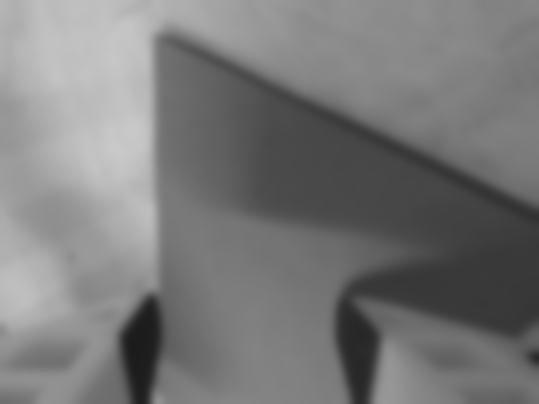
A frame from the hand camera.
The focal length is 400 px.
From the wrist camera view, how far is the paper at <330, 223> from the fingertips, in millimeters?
About 29mm.
